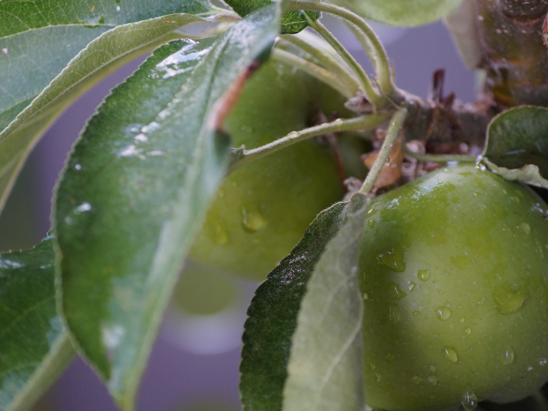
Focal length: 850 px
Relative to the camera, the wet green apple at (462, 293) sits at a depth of 8in.
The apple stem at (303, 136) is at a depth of 8in.
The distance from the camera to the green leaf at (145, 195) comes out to 6in.
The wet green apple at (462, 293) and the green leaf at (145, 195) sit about 3in from each other.
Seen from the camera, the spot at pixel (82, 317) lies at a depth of 6in.
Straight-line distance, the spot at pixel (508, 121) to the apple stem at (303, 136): 2in.
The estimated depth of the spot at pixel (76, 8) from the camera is 9in.
